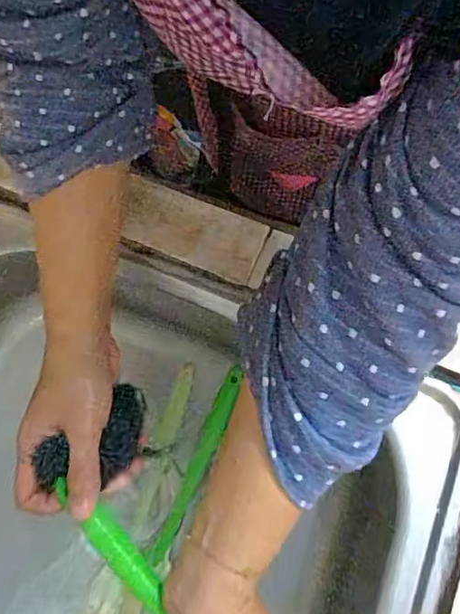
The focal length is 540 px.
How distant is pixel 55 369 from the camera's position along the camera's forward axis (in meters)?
0.38

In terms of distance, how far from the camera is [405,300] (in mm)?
250

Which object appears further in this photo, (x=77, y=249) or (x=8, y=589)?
(x=8, y=589)

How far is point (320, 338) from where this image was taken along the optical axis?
0.887 ft

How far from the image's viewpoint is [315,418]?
282mm

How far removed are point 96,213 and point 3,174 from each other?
147mm

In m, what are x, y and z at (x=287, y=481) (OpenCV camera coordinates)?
(0.031, 0.091, 0.301)

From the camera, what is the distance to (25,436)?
1.269ft

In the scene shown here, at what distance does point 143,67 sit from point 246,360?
20.2 centimetres

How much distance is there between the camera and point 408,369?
0.27 m

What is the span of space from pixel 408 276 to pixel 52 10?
0.24 metres

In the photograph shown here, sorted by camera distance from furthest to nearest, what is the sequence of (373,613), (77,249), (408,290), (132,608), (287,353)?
(132,608) → (373,613) → (77,249) → (287,353) → (408,290)

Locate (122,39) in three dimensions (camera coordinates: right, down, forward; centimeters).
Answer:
(-6.7, -16.7, 31.9)

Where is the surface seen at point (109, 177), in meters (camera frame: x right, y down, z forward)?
(-0.082, -0.089, 0.361)

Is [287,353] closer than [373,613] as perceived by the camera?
Yes

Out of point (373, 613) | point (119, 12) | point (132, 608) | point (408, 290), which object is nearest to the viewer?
point (408, 290)

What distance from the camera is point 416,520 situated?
41.4 centimetres

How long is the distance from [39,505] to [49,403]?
69mm

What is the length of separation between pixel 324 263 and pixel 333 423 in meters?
0.08

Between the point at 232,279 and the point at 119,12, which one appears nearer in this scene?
the point at 119,12

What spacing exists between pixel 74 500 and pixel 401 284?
0.26 meters

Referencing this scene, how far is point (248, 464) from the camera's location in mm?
312

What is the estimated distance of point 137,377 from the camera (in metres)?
0.56
